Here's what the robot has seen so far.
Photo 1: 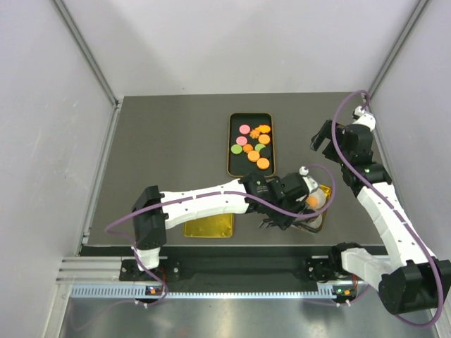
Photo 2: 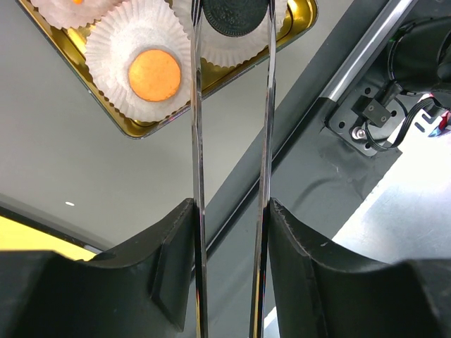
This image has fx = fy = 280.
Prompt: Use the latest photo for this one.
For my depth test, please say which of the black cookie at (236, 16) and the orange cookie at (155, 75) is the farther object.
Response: The orange cookie is further away.

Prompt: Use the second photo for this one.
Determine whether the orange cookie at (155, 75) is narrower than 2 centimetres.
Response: no

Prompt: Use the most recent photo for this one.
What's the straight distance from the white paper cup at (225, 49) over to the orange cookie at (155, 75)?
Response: I get 6.3 centimetres.

